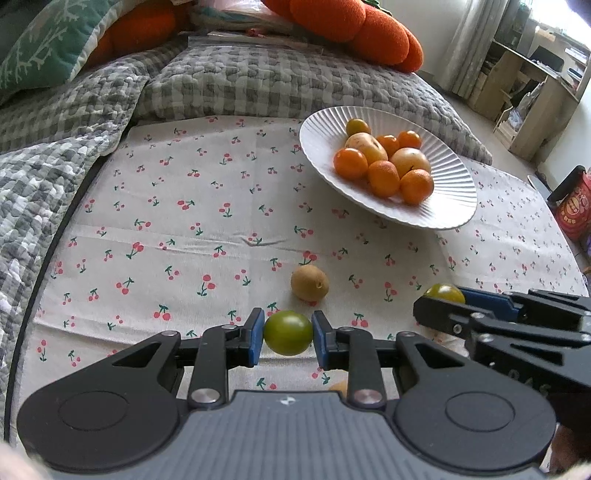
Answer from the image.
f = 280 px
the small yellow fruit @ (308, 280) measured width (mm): 30
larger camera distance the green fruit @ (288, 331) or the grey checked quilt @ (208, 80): grey checked quilt
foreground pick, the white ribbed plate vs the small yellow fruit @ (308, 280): small yellow fruit
